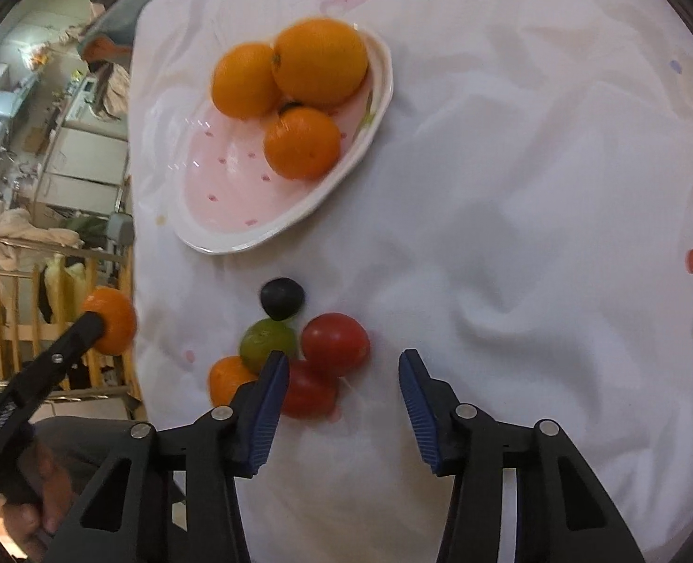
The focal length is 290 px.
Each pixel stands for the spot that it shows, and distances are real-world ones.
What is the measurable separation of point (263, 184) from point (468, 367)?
0.548 ft

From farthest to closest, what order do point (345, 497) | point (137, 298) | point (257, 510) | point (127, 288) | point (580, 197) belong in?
point (127, 288), point (137, 298), point (257, 510), point (345, 497), point (580, 197)

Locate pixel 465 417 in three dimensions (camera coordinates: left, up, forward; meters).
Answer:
(-0.034, -0.038, 0.070)

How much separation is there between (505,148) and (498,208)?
0.03 meters

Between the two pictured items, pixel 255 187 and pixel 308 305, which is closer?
pixel 308 305

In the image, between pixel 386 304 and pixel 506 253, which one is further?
pixel 386 304

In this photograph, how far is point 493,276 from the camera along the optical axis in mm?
107

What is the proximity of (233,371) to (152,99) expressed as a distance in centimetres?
37.8

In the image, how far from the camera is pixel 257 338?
14.9 centimetres

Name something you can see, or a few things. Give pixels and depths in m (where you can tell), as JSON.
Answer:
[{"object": "green fruit", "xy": [266, 342], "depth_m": 0.148}, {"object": "small orange", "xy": [227, 378], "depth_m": 0.146}, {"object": "dark grape", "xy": [281, 298], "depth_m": 0.150}, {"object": "wooden rail", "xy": [36, 272]}, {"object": "plate", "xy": [205, 197], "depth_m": 0.204}, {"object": "held mandarin", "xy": [114, 319], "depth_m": 0.132}]

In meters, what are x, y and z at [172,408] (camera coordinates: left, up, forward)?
(0.150, -0.109, 0.199)

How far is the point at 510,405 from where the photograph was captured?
0.09 metres

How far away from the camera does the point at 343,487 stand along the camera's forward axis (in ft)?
0.39

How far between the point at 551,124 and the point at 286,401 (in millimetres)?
184

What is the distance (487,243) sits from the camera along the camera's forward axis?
4.29 inches

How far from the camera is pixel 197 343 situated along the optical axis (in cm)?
19.3

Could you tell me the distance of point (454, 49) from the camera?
4.60 inches

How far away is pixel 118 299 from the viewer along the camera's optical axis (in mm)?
139
